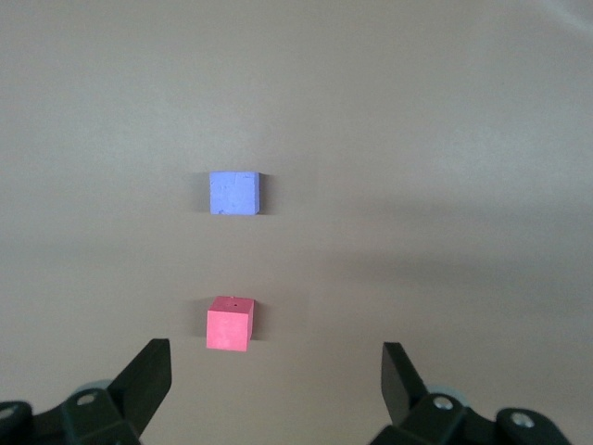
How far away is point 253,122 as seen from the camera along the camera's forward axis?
536 mm

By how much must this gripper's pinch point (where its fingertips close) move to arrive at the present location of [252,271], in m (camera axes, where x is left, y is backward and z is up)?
(0.064, -0.406, -0.009)

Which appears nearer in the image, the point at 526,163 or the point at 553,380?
the point at 526,163

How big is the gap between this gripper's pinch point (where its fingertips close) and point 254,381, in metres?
0.482

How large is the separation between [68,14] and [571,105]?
74.8 centimetres

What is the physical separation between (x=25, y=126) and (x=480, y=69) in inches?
26.96

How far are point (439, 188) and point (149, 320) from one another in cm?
50.7

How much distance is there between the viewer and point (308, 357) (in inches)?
23.28

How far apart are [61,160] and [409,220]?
0.543 metres

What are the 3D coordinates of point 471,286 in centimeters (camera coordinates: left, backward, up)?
(-27.5, -57.2, -9.7)

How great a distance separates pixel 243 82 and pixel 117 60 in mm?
188

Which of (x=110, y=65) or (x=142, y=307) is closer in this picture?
(x=110, y=65)

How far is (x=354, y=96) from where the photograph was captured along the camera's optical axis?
0.530 metres

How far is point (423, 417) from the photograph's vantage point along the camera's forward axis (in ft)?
0.326

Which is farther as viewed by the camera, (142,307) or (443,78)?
(142,307)

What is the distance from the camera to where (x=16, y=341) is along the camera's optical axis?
0.591 metres

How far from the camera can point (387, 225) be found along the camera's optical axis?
0.558 m

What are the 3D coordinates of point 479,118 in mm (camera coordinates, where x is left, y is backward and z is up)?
(-269, -533, 162)

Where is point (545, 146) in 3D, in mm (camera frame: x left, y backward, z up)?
(-372, -538, 120)

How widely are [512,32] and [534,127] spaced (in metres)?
0.140

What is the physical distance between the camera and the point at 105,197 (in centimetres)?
55.4

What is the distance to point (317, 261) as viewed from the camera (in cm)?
56.7

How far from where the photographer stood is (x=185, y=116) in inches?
21.07

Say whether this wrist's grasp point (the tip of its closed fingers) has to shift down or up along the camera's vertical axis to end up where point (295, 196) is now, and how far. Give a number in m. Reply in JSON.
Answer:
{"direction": "up", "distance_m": 0.109}

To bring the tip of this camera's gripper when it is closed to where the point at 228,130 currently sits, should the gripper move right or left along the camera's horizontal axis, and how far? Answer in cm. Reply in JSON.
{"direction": "left", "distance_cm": 9.6}
